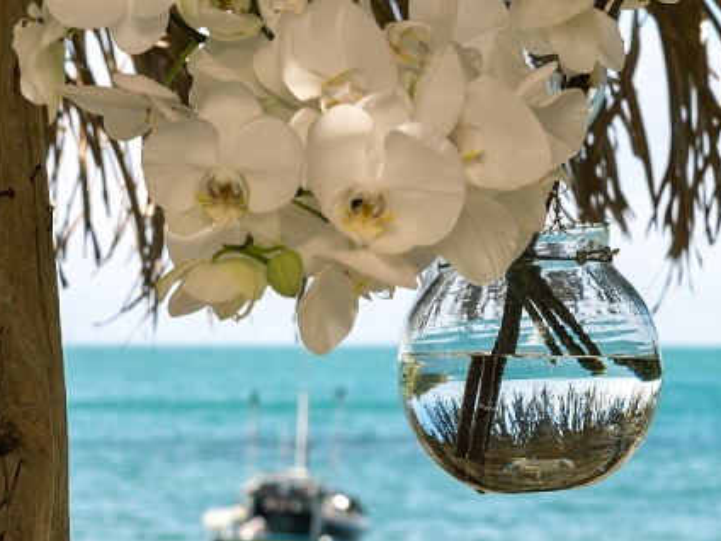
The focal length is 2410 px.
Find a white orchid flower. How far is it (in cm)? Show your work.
Pixel: (385, 176)
Edges: (315, 121), (449, 230)
Size in the image = sqrt((449 - 315)**2 + (230 - 121)**2) = 173 px
Physical size ~ 8.9 cm
Distance from the camera = focal length * physical size / size in the image = 2410 * 8.9 / 173 = 124.0 cm
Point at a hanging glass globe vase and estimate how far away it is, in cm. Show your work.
Pixel: (531, 368)
Edges: (422, 446), (640, 296)
Size in the image = sqrt((640 - 422)**2 + (446 - 296)**2) = 265 px
Physical size ~ 14.3 cm
Distance from the camera = focal length * physical size / size in the image = 2410 * 14.3 / 265 = 130.0 cm
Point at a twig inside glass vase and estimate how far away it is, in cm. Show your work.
Pixel: (505, 346)
Edges: (459, 458), (570, 257)
Size in the image = sqrt((570 - 459)**2 + (458 - 257)**2) = 230 px
Physical size ~ 12.4 cm
Distance from the camera = focal length * physical size / size in the image = 2410 * 12.4 / 230 = 129.9 cm
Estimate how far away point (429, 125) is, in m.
1.240
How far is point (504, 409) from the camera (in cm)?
129.7
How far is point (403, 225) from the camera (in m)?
1.239
